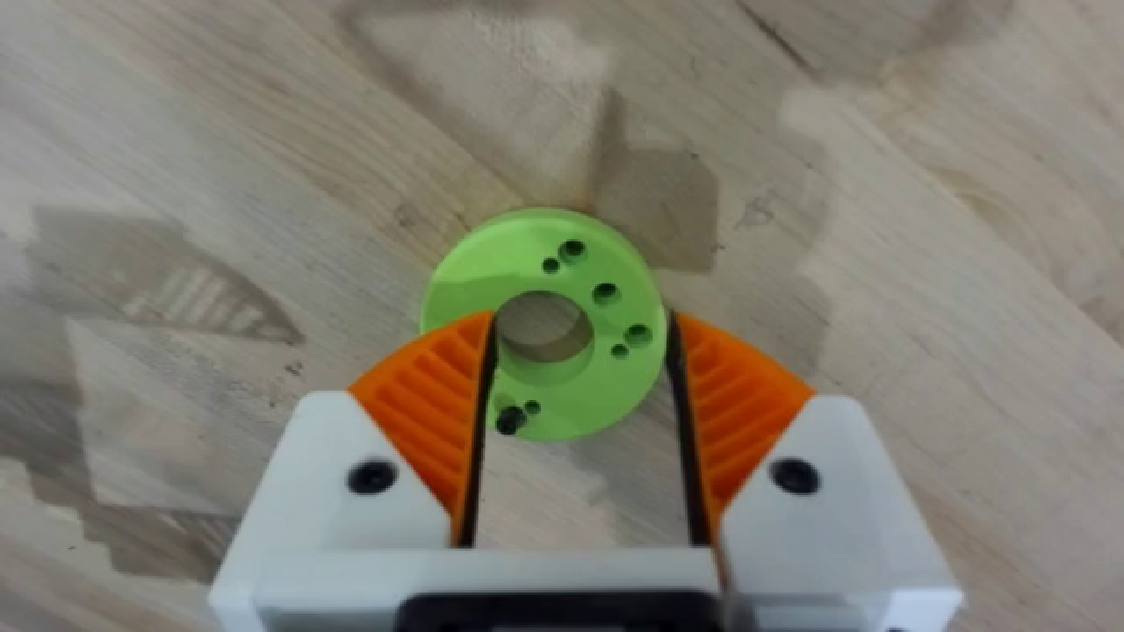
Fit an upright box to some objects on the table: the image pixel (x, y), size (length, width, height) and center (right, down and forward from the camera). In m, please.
- green plastic disc: [576, 257]; [0.088, 0.079, 0.019]; [-0.002, 0.001, 0.238] m

